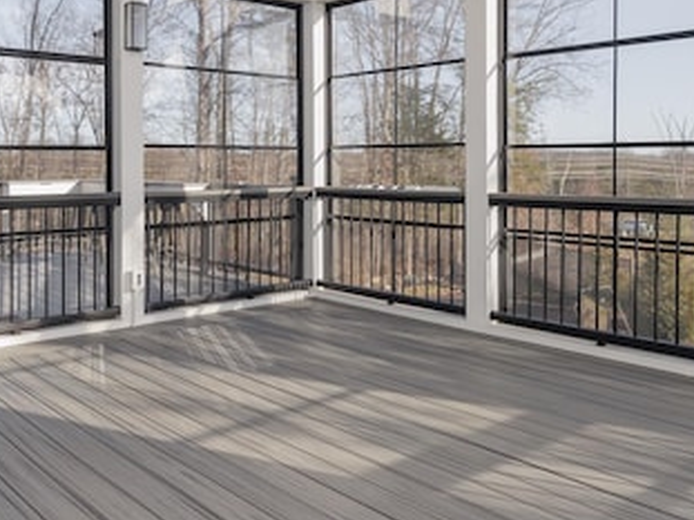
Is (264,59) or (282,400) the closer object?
(282,400)

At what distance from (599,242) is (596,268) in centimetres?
17

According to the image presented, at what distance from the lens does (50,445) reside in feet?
9.44

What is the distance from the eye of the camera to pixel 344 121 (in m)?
5.86

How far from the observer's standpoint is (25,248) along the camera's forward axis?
14.8 feet

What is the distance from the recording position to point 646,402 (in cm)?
356

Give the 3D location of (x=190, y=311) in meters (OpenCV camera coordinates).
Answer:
(-1.18, 0.37, 5.37)

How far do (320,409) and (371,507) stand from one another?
97 cm

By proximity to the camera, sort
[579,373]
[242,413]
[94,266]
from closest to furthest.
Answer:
[242,413], [579,373], [94,266]

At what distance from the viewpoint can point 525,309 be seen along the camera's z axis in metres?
4.81

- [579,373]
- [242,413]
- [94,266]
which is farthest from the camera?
[94,266]

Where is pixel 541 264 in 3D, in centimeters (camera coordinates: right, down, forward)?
(123, 1, 473)

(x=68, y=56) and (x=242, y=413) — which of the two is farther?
(x=68, y=56)

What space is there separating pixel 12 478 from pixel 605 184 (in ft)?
11.3

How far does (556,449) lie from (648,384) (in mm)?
1154

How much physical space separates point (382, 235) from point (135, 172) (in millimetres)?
2015

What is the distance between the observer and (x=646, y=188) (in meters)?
4.14

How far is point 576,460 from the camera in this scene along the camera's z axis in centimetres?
286

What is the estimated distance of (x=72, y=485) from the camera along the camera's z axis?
2533mm

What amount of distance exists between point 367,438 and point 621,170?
228 centimetres

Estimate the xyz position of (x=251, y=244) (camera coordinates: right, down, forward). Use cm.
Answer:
(-79, -14, 581)

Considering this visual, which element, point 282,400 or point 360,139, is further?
point 360,139

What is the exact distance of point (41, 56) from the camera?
14.4 feet
